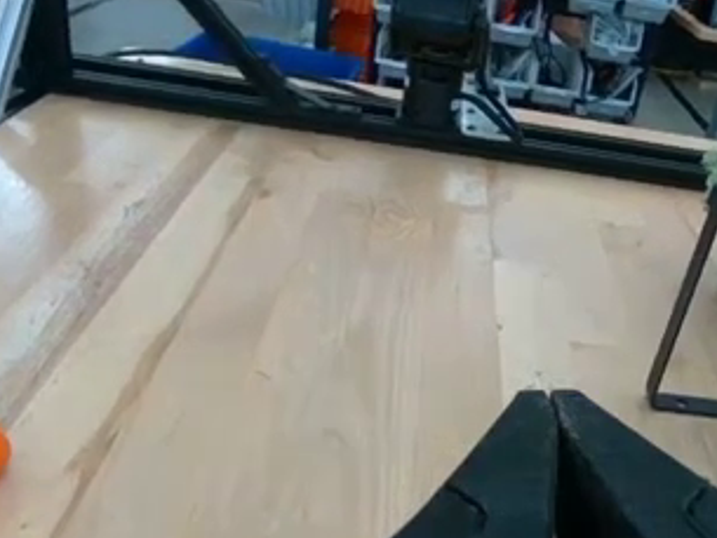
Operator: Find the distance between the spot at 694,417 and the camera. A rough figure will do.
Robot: 41 cm
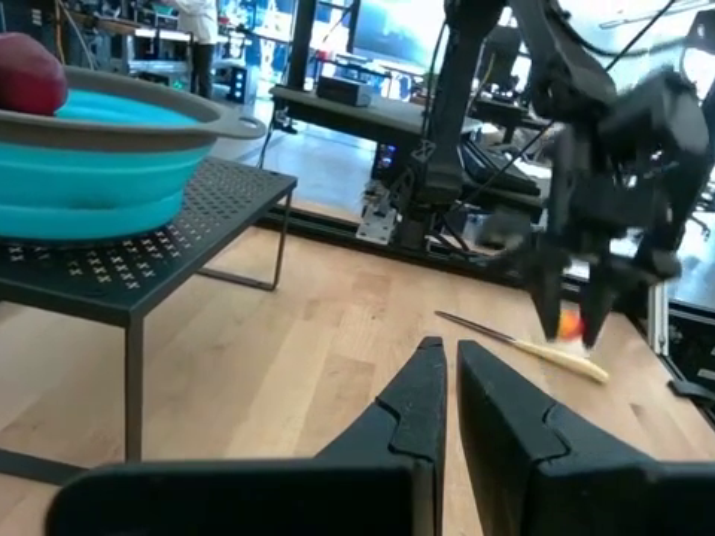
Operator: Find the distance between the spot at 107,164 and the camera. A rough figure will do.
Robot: 25 cm
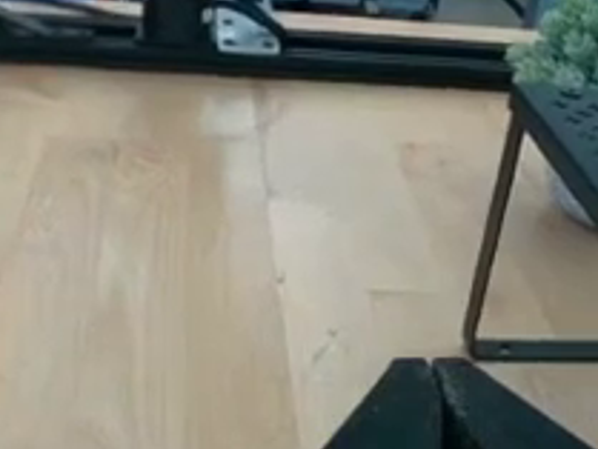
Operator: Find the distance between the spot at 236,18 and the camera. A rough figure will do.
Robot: 79 cm
